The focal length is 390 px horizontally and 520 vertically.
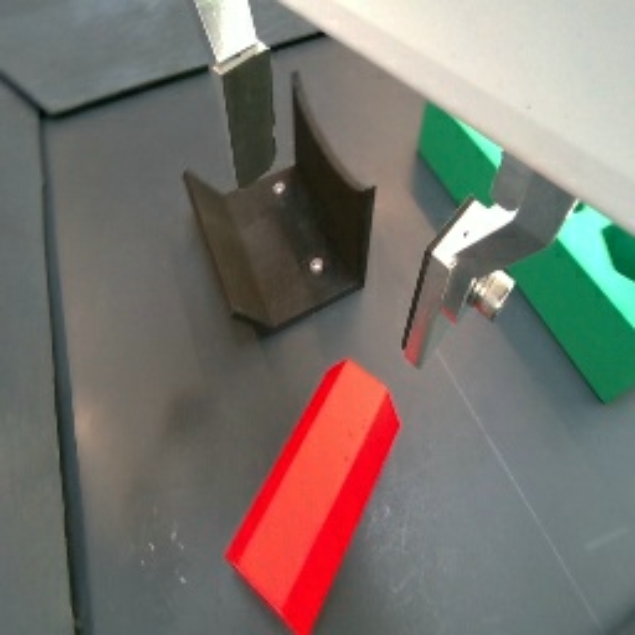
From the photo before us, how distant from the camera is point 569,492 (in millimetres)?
232

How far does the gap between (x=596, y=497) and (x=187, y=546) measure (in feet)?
0.798

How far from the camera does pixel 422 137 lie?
36.5 cm

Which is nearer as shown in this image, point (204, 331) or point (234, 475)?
point (234, 475)

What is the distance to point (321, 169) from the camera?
302 millimetres

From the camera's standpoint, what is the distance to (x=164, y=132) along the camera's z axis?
1.300 ft

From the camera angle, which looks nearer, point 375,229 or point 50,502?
point 50,502

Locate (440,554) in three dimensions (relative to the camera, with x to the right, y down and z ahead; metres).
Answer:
(0.073, 0.101, 0.217)

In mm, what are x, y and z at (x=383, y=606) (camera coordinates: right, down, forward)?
(39, 117, 206)

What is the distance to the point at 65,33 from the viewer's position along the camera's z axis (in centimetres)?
40.1

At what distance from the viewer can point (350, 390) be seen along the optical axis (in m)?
0.214

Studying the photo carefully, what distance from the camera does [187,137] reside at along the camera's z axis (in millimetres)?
392

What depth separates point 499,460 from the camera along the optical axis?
0.791ft

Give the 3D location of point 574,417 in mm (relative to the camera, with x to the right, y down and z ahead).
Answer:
(174, 50, 253)

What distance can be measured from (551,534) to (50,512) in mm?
286

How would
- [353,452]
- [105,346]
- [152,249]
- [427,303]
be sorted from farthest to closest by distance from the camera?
[152,249] > [105,346] > [353,452] > [427,303]

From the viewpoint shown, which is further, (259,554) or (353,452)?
(353,452)

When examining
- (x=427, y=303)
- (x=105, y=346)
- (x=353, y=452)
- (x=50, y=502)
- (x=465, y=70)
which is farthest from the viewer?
(x=105, y=346)

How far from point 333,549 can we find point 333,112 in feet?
1.086

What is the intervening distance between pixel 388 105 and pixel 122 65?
0.948 feet

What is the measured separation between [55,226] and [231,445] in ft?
0.759

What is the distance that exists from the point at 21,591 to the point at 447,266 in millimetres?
229

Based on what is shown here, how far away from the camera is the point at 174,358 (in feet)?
0.910
